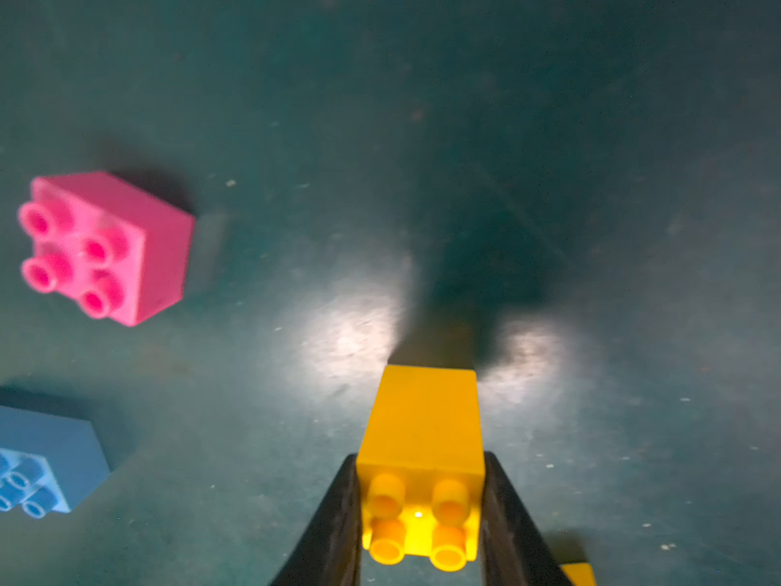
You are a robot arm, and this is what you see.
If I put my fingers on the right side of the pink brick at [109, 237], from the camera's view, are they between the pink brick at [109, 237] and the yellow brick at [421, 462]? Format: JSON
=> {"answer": "yes"}
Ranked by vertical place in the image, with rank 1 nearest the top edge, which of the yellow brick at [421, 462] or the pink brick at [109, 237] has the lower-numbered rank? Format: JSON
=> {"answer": "the pink brick"}
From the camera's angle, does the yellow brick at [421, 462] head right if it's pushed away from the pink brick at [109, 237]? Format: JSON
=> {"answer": "yes"}
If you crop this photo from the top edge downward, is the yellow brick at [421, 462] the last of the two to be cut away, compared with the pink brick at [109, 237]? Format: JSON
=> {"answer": "yes"}
